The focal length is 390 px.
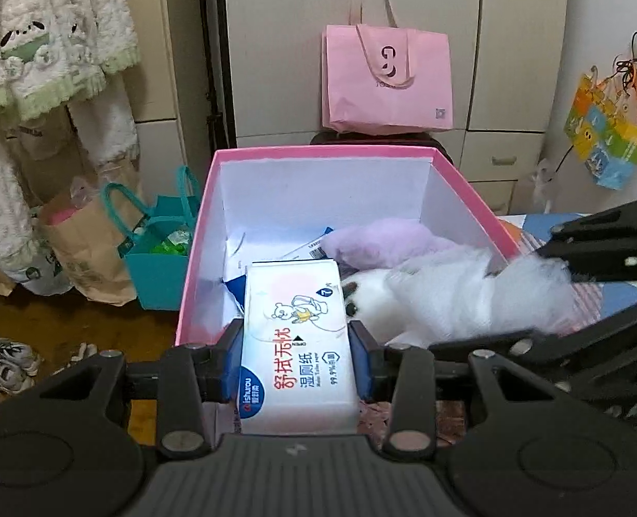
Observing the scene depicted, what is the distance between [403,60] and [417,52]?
0.046 metres

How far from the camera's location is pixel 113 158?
0.995m

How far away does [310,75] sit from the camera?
3.081 ft

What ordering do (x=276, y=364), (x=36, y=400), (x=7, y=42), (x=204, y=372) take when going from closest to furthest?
(x=36, y=400) → (x=204, y=372) → (x=276, y=364) → (x=7, y=42)

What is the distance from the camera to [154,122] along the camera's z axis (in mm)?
1061

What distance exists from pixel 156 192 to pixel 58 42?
68.0 cm

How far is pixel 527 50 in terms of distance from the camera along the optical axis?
0.950 m

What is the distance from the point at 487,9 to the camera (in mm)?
862

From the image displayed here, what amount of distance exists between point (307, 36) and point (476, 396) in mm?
986

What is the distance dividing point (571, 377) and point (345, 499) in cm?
9.7

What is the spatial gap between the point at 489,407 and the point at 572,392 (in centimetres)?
5.5

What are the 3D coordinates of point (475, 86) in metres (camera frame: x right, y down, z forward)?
(0.482, -0.508, 1.019)

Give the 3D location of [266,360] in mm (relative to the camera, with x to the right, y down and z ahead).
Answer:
(-19, 38, 139)

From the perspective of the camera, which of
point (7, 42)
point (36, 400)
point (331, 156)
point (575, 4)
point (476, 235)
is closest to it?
point (36, 400)

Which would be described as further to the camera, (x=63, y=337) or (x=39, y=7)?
(x=63, y=337)

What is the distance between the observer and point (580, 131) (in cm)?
87.0

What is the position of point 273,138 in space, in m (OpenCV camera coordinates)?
(-0.125, -0.334, 1.042)

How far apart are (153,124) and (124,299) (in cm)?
53.5

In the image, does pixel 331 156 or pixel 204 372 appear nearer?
pixel 204 372

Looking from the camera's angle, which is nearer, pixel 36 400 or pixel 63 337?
pixel 36 400

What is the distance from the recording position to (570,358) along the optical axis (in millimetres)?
108

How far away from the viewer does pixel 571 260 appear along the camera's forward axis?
15.7 centimetres

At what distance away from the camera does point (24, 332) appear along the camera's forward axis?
104.2cm
